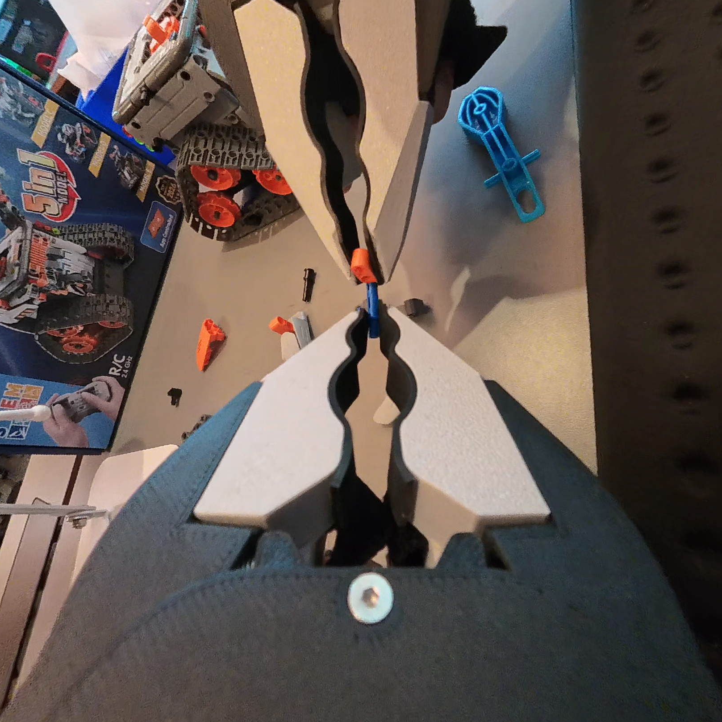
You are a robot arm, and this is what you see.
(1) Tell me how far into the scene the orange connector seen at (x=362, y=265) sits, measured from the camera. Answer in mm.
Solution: 140 mm, roughly.
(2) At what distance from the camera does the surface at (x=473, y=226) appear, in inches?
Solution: 7.8 in or so.
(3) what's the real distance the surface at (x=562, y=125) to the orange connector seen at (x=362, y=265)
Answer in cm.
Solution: Close to 14.1 cm.
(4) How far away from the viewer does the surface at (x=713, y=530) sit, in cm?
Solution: Approximately 10.2 cm.
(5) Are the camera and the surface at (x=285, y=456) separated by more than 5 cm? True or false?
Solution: true
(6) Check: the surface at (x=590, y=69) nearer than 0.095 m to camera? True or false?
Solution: false
